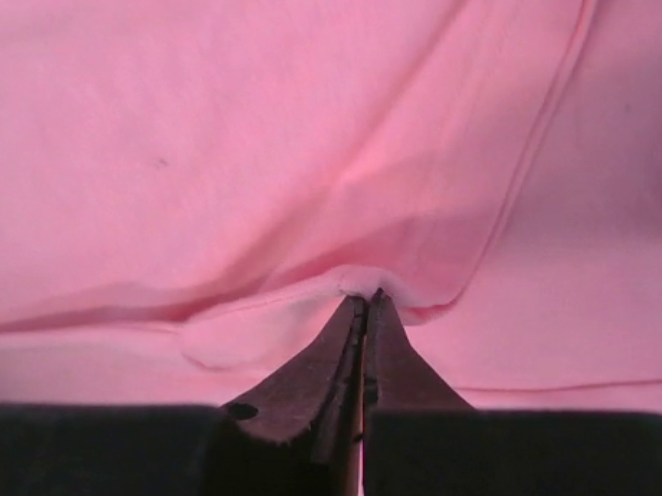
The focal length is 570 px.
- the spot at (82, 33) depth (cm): 17.4
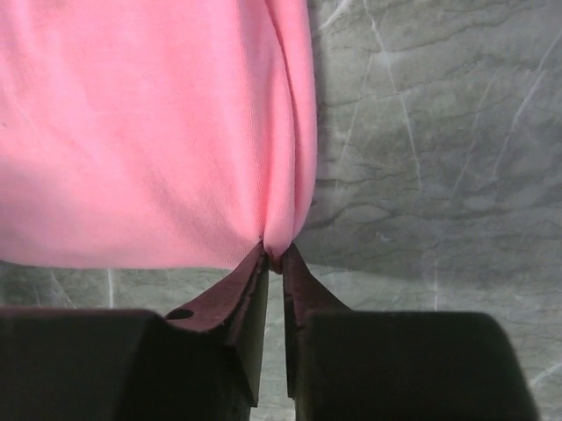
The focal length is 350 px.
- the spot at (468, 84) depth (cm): 10.4
